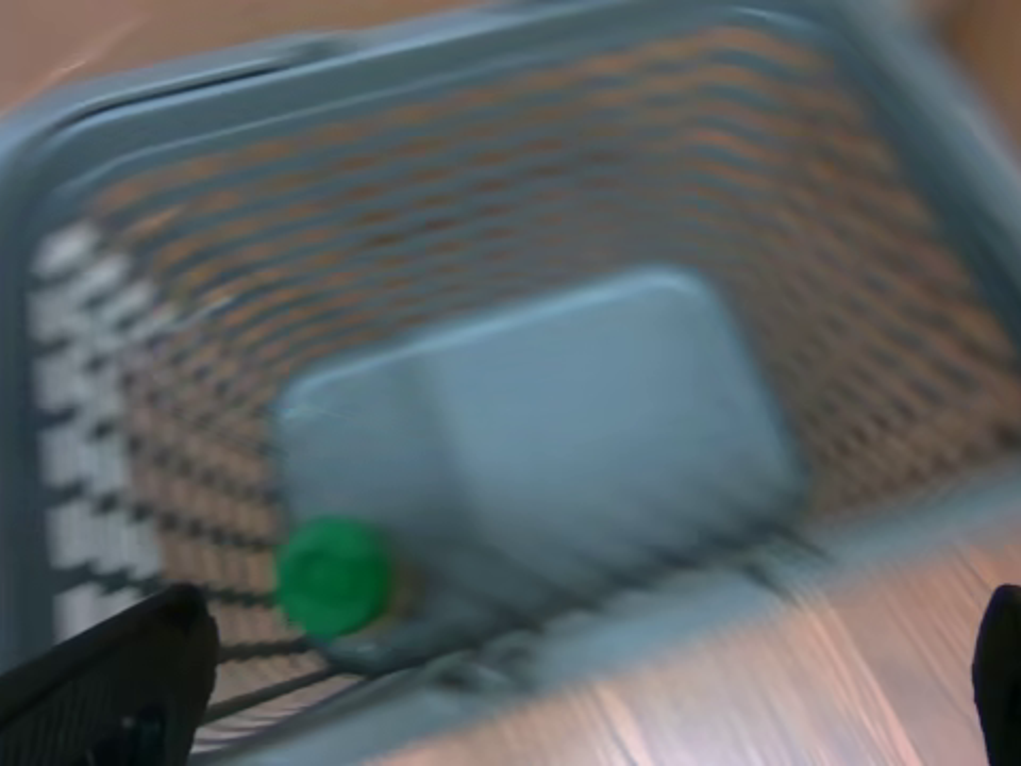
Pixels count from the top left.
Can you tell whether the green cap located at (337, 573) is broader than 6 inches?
no
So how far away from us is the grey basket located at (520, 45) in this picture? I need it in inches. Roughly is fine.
13 inches
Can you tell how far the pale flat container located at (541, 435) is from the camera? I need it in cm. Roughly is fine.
51 centimeters
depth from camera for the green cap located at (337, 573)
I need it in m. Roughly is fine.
0.39 meters
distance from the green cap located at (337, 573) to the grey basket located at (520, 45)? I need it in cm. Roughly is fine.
30 centimeters
